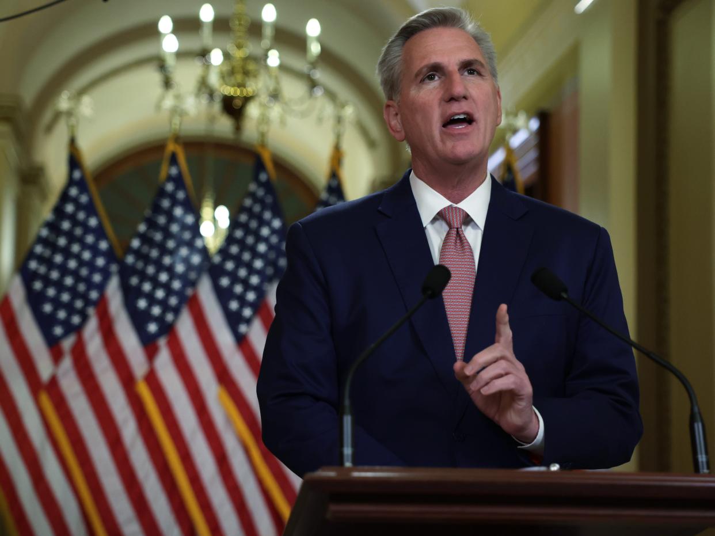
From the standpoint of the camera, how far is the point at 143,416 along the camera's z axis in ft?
20.1

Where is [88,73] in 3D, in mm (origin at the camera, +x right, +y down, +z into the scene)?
(-2606, -1879, 10633)

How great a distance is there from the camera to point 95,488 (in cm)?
599

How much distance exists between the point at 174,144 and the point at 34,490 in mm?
2399

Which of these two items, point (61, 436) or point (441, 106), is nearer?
point (441, 106)

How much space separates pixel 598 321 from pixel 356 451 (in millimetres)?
455

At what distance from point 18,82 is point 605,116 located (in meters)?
5.55

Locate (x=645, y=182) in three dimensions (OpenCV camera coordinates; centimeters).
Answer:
(124, -37, 471)

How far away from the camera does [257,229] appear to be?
7.14 m

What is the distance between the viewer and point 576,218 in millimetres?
2219

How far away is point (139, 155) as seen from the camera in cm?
1435

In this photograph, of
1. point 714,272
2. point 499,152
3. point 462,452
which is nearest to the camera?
point 462,452

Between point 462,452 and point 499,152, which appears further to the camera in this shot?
point 499,152

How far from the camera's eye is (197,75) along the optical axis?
12.5 metres

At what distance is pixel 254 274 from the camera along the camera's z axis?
6793mm

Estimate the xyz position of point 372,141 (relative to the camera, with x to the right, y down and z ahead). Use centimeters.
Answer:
(15, -127, 1102)

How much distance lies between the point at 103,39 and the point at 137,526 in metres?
5.62

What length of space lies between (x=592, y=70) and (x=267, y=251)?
8.55 ft

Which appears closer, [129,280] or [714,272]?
[714,272]

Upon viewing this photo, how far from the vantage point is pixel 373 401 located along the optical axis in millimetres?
2008

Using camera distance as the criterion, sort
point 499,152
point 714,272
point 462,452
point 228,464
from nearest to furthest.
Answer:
point 462,452 → point 714,272 → point 228,464 → point 499,152

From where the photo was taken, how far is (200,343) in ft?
20.7

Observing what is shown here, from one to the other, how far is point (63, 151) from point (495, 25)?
6644mm
